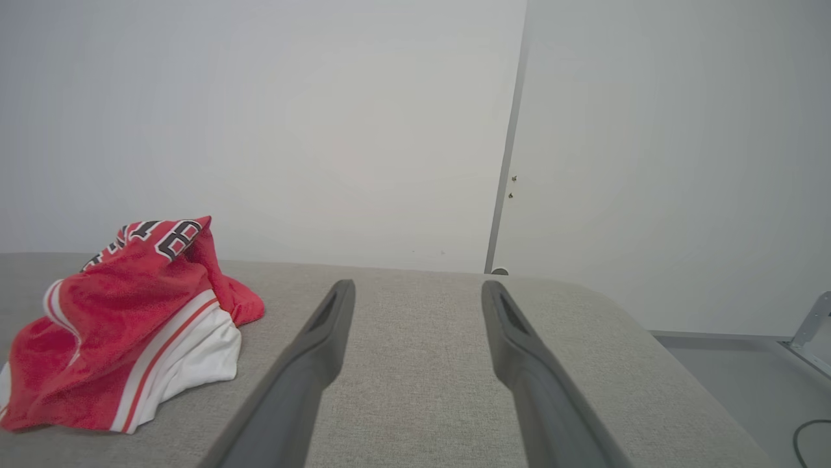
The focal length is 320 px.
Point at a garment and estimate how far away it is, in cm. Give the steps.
Position in the image: (134, 338)
Edge pixels: (81, 271), (155, 408)
Size in the image = sqrt((155 - 81)**2 + (408 - 271)**2) = 156 px
True size ~ 11.0 cm
Distance from the camera = focal length * true size / size in the image = 320 * 11.0 / 156 = 22.6 cm
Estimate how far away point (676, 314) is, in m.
0.828
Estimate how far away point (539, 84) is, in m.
0.613
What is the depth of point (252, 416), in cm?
6.0
